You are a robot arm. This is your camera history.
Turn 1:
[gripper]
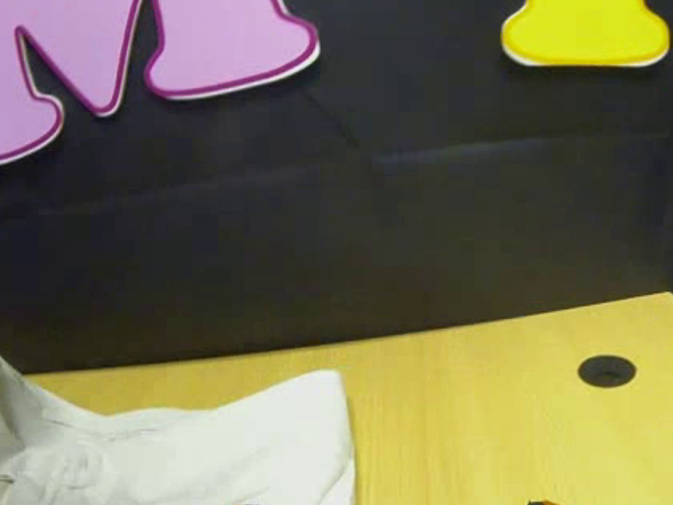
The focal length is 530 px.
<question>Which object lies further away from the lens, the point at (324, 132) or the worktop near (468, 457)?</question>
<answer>The point at (324, 132) is further.</answer>
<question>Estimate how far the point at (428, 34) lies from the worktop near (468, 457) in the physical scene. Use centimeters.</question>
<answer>Roughly 39.3 centimetres.</answer>
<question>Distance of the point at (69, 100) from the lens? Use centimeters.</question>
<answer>It's 42.0 centimetres away.</answer>
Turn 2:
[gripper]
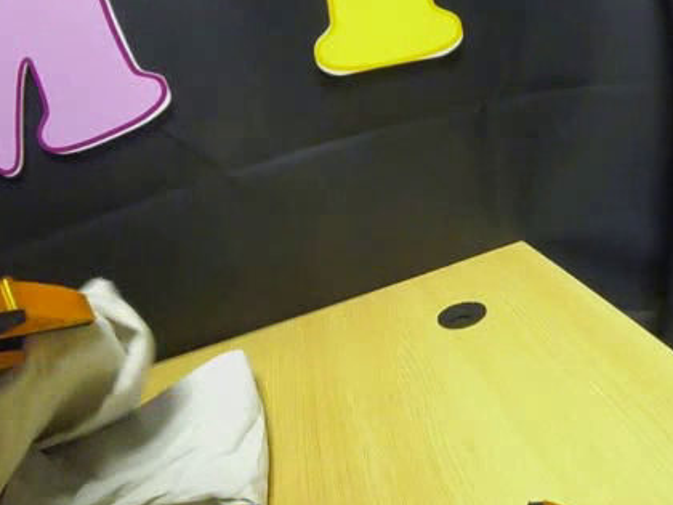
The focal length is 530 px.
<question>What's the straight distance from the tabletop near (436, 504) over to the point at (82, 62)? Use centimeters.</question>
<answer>Looks like 56.4 centimetres.</answer>
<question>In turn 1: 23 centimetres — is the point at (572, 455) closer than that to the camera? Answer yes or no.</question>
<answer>no</answer>
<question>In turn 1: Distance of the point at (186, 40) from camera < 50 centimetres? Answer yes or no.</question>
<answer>yes</answer>
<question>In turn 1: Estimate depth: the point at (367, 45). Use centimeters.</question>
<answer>Its depth is about 40.3 centimetres.</answer>
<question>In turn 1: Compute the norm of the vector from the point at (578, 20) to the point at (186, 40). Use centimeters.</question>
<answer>Roughly 34.0 centimetres in a straight line.</answer>
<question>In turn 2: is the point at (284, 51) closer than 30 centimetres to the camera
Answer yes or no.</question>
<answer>no</answer>
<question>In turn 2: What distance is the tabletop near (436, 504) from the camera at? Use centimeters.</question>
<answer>30.9 centimetres from the camera.</answer>
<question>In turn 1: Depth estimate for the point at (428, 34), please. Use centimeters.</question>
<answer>Maybe 39.5 centimetres.</answer>
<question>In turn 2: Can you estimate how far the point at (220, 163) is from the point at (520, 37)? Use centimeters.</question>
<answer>About 38.1 centimetres.</answer>
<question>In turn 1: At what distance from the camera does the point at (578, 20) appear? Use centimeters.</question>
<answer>It's about 37.3 centimetres away.</answer>
